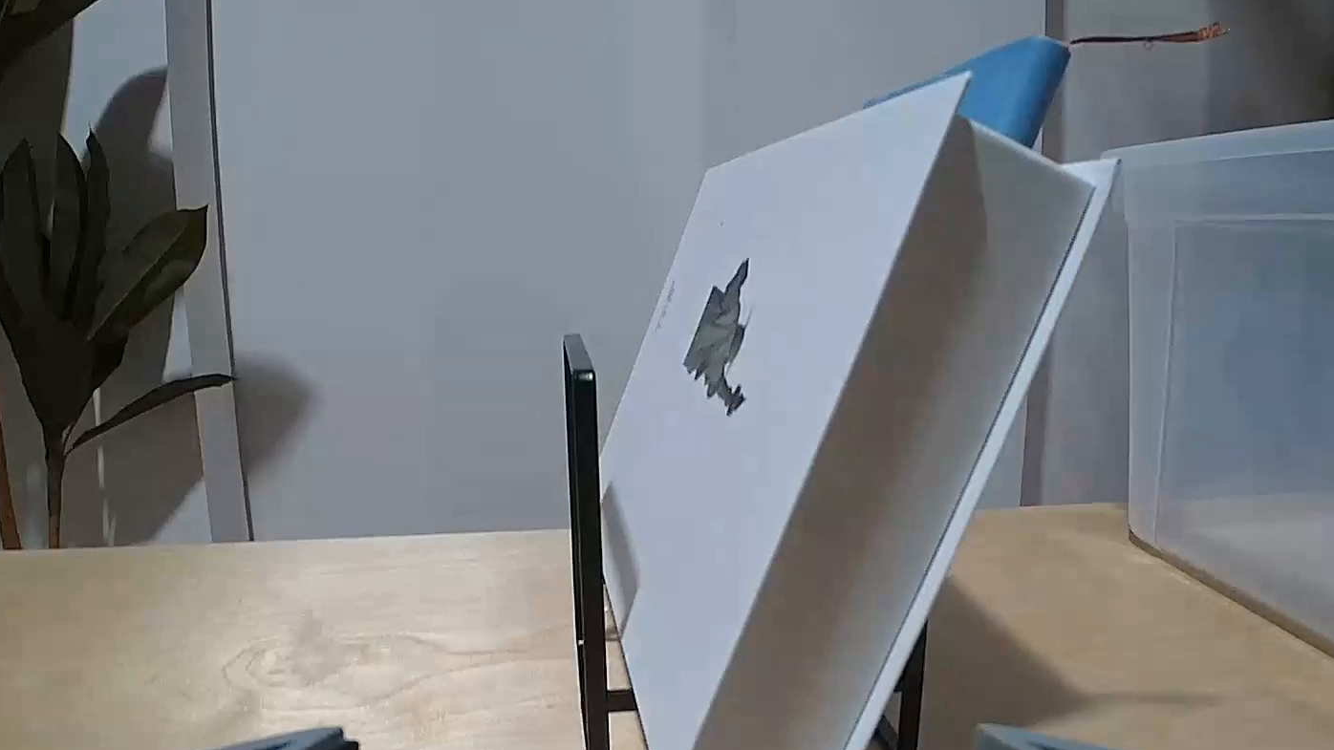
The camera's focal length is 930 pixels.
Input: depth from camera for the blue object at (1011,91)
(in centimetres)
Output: 24.5
